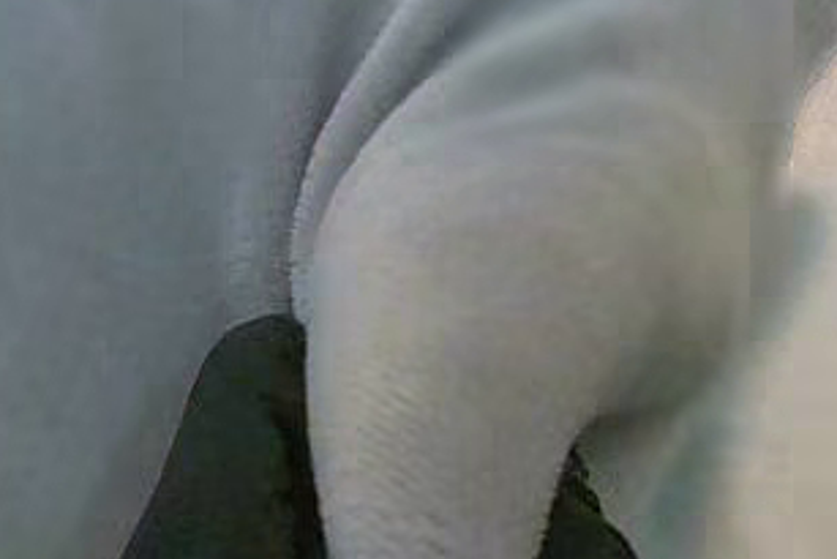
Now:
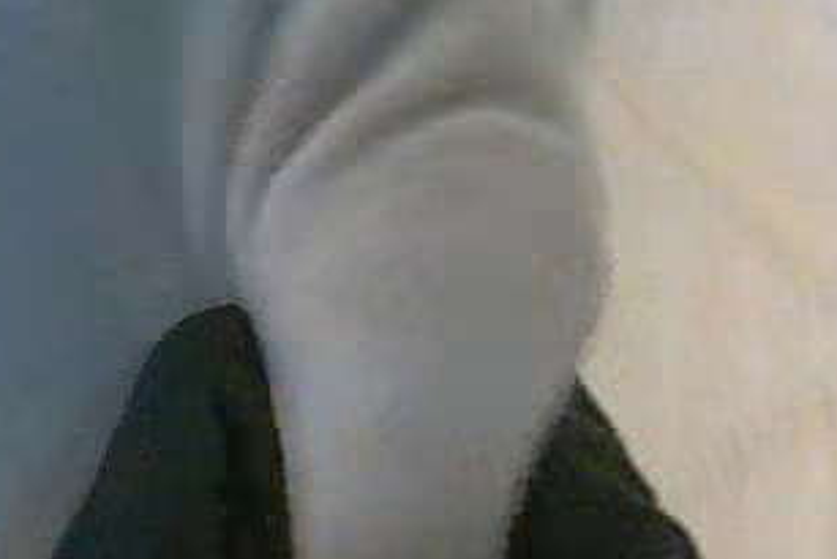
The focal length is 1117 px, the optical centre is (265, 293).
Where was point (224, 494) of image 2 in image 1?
on the gripper
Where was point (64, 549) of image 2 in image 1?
on the gripper
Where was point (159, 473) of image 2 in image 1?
on the gripper
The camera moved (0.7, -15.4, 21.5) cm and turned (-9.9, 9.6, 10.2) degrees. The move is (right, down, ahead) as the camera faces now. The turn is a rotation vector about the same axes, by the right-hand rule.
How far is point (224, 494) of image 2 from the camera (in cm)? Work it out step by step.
In image 1: it moves with the camera, so can't triangulate
Depth ≈ 6.4 cm
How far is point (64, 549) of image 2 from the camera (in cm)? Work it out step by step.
In image 1: it moves with the camera, so can't triangulate
Depth ≈ 6.7 cm
